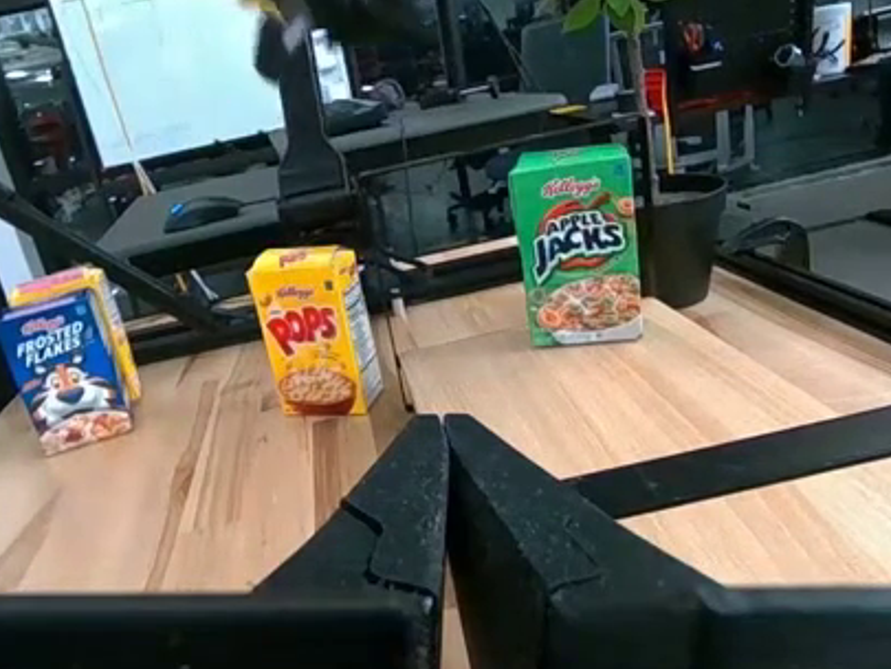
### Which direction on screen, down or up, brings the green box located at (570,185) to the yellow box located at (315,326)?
down

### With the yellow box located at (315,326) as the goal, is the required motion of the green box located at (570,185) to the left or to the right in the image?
left

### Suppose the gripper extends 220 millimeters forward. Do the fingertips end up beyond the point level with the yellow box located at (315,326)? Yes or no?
No.

